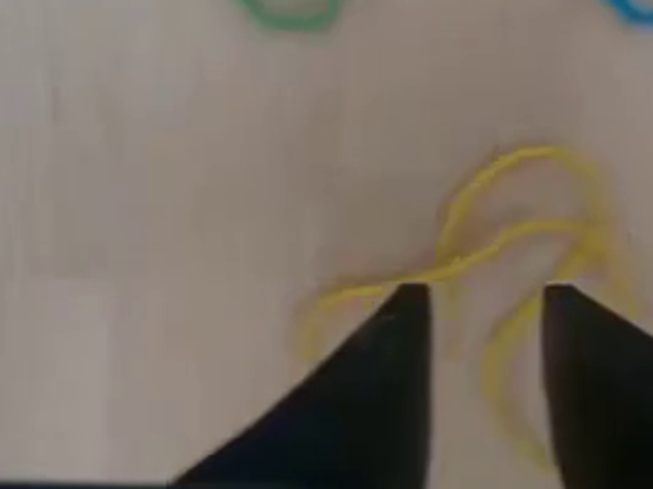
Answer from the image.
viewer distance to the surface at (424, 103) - 6.6in
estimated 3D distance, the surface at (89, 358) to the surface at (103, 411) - 0.5in
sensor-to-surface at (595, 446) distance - 3.2in
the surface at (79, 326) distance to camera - 7.1in
